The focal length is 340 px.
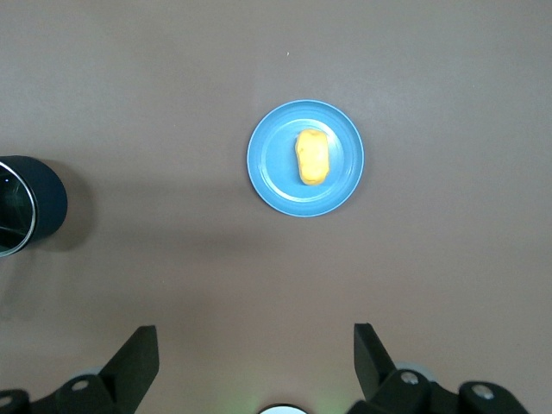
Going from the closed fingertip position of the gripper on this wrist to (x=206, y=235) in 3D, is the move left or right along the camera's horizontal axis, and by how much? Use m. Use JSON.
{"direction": "left", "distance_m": 0.121}

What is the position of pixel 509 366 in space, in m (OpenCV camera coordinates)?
(0.449, 0.306, 0.642)

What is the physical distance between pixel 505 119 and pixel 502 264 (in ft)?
0.847

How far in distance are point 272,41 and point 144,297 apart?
52.3cm

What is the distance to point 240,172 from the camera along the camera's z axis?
59.3cm

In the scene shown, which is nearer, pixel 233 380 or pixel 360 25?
pixel 360 25

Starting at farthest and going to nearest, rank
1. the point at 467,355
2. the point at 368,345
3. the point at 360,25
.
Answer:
the point at 467,355 → the point at 360,25 → the point at 368,345

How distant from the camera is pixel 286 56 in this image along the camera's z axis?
21.78 inches

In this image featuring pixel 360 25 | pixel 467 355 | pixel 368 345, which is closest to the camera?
pixel 368 345

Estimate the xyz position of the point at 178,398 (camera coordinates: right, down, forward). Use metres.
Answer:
(-0.204, 0.394, 0.683)

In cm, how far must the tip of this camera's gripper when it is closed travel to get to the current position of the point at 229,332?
52.7

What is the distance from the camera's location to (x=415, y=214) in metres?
0.594

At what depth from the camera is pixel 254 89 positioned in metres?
0.565

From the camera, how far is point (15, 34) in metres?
0.563

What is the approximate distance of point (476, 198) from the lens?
585mm

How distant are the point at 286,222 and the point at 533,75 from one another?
1.561ft

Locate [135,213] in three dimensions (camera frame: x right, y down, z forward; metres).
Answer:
(-0.263, 0.009, 0.615)

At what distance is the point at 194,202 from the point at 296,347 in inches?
13.47

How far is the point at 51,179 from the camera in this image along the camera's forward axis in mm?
583

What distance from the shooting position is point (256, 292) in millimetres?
634

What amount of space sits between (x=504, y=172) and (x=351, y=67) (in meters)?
0.320

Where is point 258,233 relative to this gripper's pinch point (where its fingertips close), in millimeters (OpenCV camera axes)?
(-25, -14, 449)

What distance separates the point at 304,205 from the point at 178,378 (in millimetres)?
439

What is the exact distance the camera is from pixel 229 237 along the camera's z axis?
0.617 meters

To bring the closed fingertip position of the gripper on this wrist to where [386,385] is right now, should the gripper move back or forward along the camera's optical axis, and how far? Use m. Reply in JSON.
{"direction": "back", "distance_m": 0.062}

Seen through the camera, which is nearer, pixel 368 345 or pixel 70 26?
pixel 368 345

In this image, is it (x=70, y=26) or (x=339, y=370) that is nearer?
(x=70, y=26)
